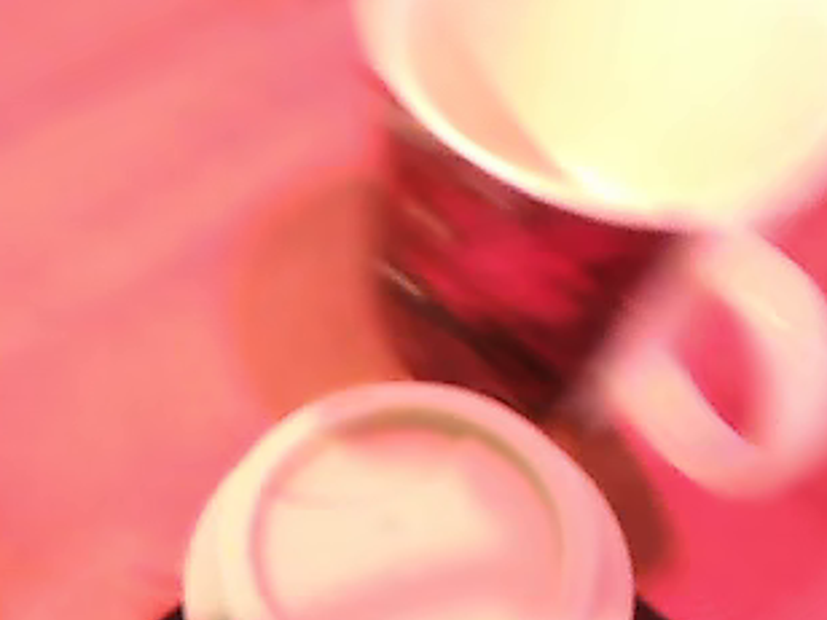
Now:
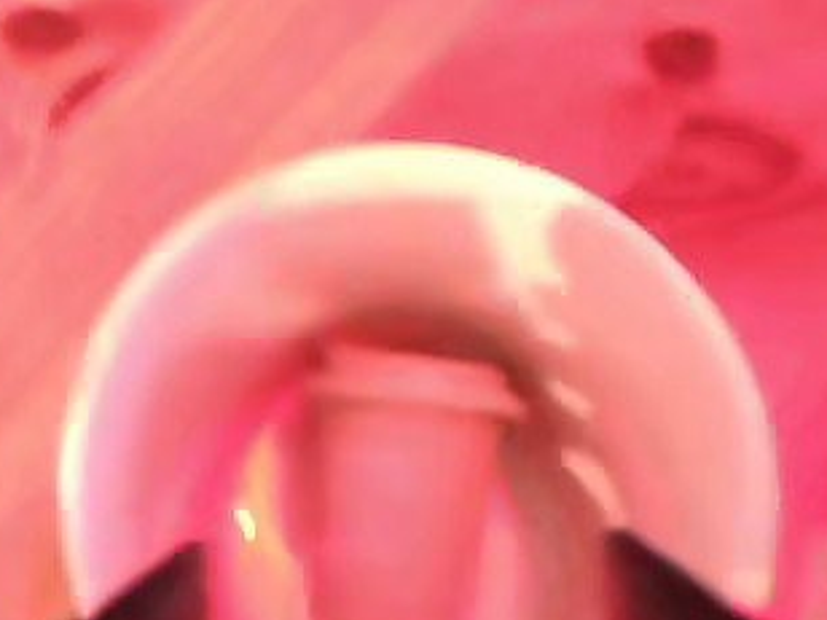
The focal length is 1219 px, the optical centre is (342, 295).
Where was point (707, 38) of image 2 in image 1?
hidden
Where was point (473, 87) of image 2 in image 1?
hidden
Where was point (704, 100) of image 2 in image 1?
hidden
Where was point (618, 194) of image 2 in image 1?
hidden
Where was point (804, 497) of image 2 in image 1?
out of view
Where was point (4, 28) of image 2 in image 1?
out of view
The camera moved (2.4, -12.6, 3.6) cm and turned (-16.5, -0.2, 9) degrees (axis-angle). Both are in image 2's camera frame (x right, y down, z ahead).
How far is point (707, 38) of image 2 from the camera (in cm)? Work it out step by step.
Same point in image 1: hidden, so can't triangulate
Depth ≈ 24.5 cm
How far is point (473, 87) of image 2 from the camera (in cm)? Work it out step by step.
Same point in image 1: hidden, so can't triangulate
Depth ≈ 24.1 cm
